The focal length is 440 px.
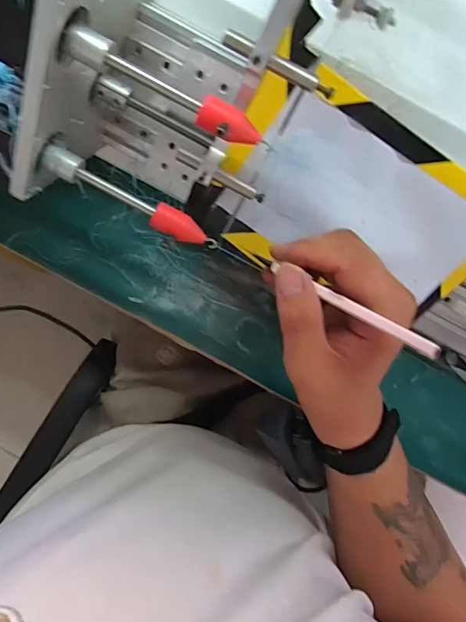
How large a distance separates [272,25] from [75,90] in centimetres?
14.3

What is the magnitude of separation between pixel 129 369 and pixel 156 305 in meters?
0.143

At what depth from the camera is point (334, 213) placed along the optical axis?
13.44 inches

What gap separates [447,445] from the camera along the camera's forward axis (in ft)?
1.570

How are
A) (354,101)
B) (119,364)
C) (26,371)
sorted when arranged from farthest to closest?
(26,371)
(119,364)
(354,101)

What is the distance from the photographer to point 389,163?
0.318 metres

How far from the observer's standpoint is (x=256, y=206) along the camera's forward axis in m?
0.345

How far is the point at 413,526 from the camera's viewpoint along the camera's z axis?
37.2cm

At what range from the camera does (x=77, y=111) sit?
1.009ft

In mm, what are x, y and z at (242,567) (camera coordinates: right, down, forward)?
(4, 169, 309)

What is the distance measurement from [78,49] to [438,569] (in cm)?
45.9

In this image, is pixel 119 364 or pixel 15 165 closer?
pixel 15 165

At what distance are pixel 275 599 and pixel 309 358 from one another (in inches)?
6.05

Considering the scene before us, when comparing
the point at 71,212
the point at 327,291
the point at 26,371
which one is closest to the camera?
the point at 327,291

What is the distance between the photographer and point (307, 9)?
0.881 feet

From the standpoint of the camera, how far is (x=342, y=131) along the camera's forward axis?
0.313 meters

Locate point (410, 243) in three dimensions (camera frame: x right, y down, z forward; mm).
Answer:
(133, -53, 341)

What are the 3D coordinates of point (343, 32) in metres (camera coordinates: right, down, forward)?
(0.081, -0.208, 0.315)

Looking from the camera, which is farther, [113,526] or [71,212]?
[71,212]

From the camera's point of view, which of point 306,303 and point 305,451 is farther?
point 305,451

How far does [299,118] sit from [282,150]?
2.6 centimetres

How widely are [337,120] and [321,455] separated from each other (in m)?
0.249

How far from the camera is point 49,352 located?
1.085 meters
